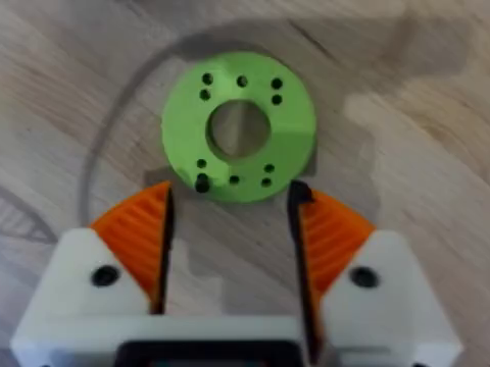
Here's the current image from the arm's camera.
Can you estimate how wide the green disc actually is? 9 centimetres
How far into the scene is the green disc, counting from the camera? 20 centimetres
